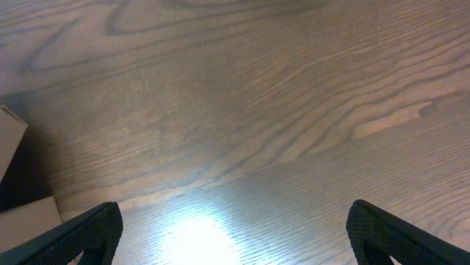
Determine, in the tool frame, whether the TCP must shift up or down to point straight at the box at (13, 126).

down

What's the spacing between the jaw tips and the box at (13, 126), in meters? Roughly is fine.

0.37 m

